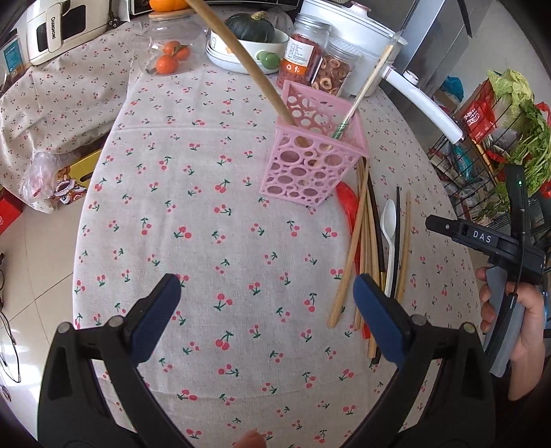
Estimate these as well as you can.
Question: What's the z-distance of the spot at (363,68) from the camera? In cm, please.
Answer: about 28.6 centimeters

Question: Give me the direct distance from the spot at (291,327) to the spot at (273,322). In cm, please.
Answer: about 1.7 centimeters

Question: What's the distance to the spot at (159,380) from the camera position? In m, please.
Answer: about 0.124 meters

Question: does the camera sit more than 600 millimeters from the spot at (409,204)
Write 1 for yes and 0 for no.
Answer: 0

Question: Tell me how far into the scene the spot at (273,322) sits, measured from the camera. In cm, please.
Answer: about 17.1 centimeters

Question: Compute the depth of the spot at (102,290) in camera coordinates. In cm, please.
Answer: about 14.7 centimeters

